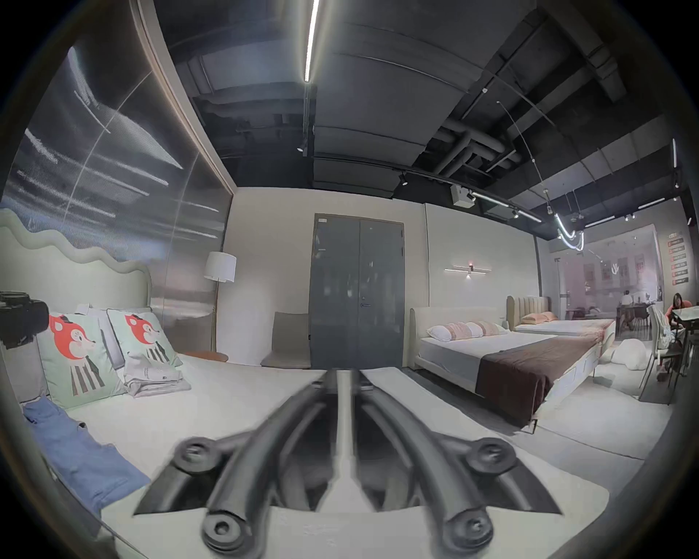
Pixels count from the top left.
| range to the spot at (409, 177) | 135.4 in |
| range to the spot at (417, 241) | 129.3 in |
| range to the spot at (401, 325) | 120.7 in |
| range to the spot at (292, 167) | 120.9 in |
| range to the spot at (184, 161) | 56.2 in |
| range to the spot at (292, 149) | 122.0 in |
